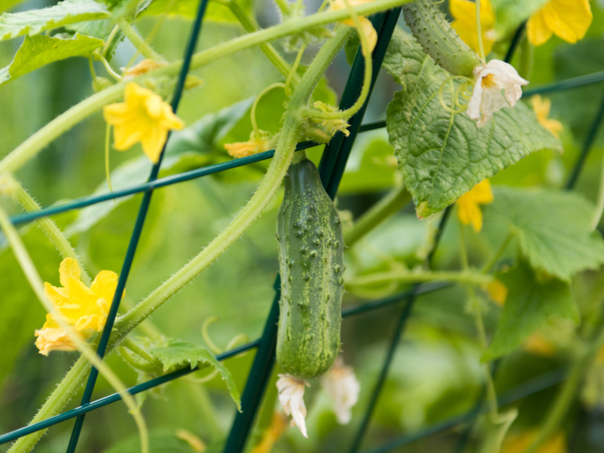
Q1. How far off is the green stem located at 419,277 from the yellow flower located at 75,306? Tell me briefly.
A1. Roughly 19.5 centimetres in a straight line.

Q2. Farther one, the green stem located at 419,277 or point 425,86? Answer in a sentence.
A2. The green stem located at 419,277 is farther.

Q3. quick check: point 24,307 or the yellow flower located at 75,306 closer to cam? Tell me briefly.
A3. the yellow flower located at 75,306

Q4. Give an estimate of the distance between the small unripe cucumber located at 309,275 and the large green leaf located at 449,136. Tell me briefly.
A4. Straight line: 8.7 centimetres.

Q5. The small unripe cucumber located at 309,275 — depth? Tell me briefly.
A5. 33.9 centimetres from the camera.

